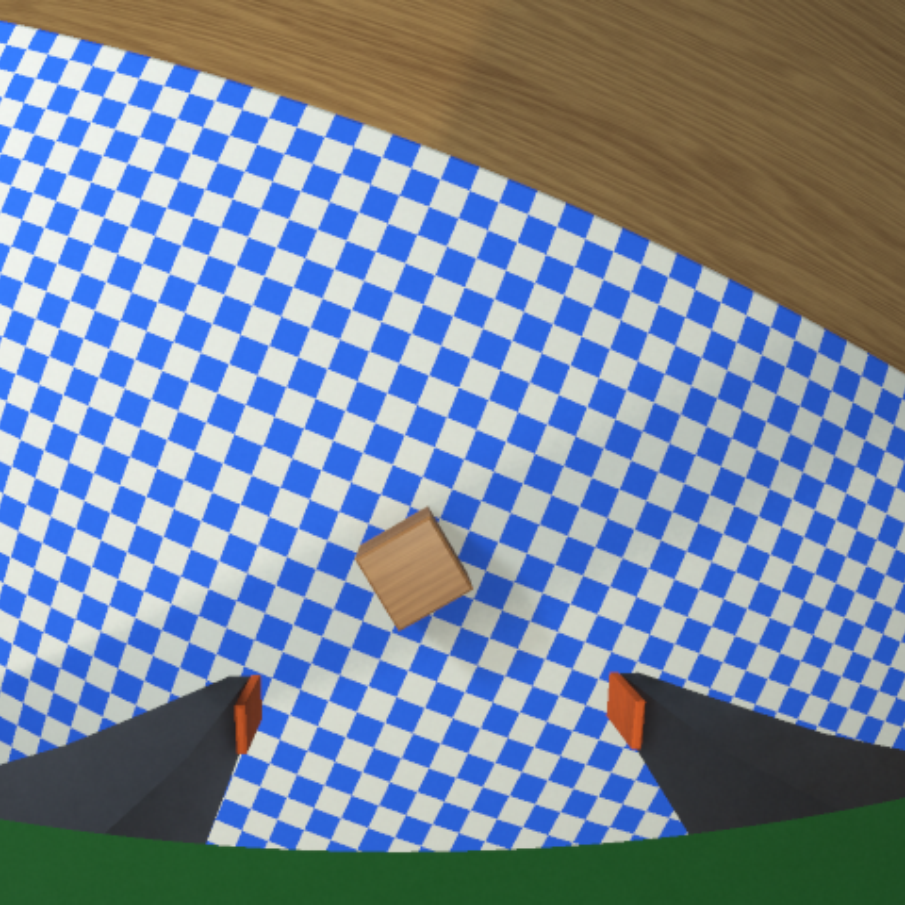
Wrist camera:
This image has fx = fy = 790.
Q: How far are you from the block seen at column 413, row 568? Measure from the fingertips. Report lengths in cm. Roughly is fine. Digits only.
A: 21
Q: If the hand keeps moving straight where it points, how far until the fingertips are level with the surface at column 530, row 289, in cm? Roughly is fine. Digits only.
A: 25
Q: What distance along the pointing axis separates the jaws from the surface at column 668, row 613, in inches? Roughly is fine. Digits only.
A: 10
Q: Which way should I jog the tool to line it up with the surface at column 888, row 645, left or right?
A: right
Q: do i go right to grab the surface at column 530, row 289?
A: Yes.
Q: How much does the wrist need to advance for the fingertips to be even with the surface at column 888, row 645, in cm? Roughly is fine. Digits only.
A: 25
